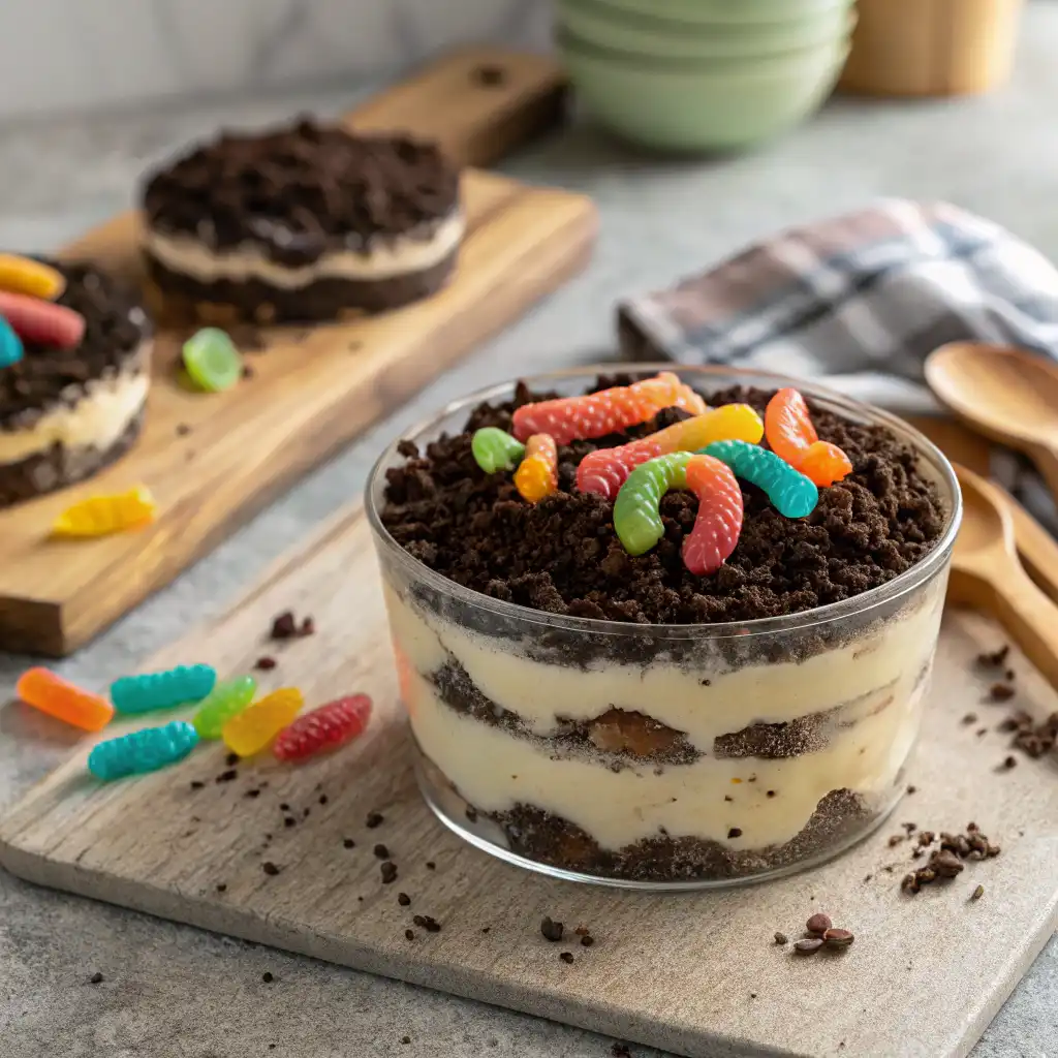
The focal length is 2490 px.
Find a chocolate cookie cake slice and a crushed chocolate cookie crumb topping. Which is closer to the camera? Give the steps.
Chocolate cookie cake slice: at (302, 225), depth ≈ 93.0 cm
Crushed chocolate cookie crumb topping: at (657, 580), depth ≈ 60.4 cm
Depths: 60.4 < 93.0
Closer to the camera: crushed chocolate cookie crumb topping
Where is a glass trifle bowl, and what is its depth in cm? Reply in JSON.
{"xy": [650, 687], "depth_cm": 59.6}
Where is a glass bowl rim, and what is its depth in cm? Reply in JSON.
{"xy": [711, 627], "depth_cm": 58.8}
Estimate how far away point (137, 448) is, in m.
0.854
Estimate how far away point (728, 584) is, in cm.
60.2
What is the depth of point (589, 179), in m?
1.139
